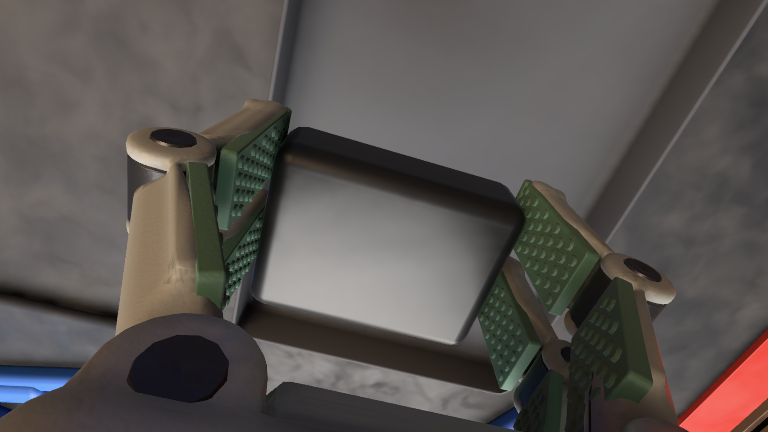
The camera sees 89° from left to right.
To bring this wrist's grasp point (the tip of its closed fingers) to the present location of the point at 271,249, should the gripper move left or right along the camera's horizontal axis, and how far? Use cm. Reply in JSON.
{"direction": "left", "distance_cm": 3.7}

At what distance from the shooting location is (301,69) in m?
0.23

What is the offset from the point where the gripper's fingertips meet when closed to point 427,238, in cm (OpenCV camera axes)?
(1.1, 0.3, -0.8)

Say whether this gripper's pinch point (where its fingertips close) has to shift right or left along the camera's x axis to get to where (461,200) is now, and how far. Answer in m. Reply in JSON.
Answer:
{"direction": "right", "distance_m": 0.021}

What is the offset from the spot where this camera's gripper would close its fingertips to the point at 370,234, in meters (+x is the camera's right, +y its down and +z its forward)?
(-0.006, 0.002, -0.008)

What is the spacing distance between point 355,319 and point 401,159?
5.7cm

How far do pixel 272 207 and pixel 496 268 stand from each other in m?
0.07

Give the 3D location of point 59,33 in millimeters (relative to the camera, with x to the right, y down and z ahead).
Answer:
(-188, -106, 228)

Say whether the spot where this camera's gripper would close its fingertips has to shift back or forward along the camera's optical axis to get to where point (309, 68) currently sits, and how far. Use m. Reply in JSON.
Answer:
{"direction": "forward", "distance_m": 0.103}

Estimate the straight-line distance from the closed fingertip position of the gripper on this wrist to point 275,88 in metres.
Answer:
0.12

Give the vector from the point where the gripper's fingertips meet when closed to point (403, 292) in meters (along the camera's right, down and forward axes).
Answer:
(0.004, 0.022, 0.002)

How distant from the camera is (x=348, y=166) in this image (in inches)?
4.44

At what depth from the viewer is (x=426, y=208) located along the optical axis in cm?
11.7

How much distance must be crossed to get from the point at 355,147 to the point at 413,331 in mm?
67

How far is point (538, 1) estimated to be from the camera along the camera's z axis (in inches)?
8.44

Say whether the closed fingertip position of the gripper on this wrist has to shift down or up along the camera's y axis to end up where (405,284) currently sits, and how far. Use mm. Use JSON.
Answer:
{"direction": "down", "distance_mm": 19}

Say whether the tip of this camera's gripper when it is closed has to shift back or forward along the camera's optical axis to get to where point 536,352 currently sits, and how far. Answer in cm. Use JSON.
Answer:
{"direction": "back", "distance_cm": 2.1}

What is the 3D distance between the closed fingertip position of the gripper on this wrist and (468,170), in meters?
0.14

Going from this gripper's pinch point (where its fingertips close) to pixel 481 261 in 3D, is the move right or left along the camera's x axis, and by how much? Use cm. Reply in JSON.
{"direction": "right", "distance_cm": 2.9}

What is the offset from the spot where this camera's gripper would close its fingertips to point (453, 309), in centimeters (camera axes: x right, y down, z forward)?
(2.2, 2.8, 0.5)
